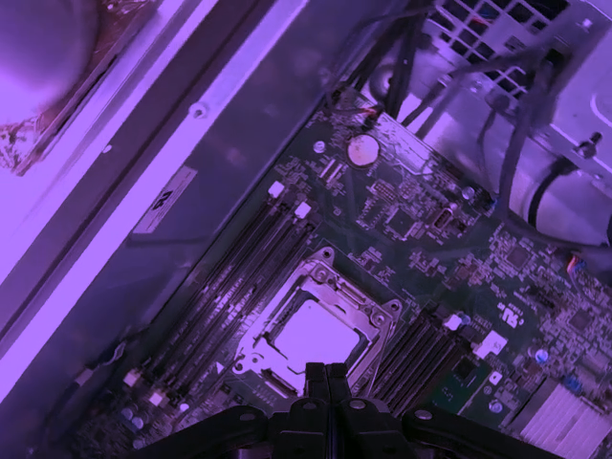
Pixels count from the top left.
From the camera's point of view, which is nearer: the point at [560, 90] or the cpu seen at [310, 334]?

The point at [560, 90].

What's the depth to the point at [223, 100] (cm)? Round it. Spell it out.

Ten centimetres.

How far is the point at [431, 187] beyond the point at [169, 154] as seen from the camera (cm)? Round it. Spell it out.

Fifteen centimetres.

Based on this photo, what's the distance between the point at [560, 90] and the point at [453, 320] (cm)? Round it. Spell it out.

Thirteen centimetres.

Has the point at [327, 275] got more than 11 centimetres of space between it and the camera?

Yes.

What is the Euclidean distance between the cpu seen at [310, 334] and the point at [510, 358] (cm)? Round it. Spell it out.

Thirteen centimetres.

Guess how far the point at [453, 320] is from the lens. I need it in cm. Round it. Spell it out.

Twenty-three centimetres.

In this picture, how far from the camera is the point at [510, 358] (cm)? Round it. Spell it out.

Twenty-five centimetres.

